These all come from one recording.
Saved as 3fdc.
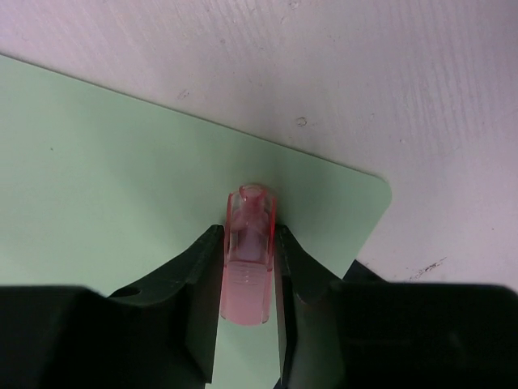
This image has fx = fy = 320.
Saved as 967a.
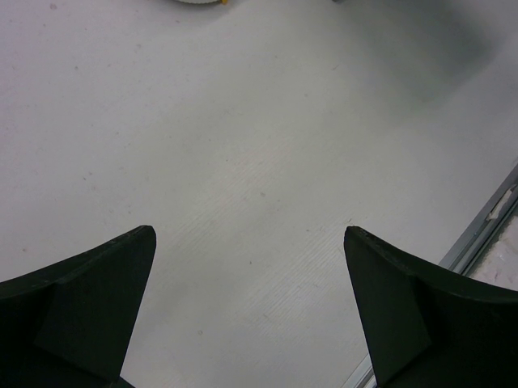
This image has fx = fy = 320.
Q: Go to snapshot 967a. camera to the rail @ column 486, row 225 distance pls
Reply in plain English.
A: Its depth is about 42.0 cm.
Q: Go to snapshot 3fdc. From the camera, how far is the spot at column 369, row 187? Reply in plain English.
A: It's roughly 13.7 cm from the lens.
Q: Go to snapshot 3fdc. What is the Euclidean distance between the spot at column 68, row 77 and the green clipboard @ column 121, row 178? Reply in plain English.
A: 4.8 cm or so.
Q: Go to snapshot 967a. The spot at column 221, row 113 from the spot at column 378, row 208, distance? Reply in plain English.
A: ~22.3 cm
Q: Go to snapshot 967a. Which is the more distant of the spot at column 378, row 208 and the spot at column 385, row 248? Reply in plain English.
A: I'd go with the spot at column 378, row 208.
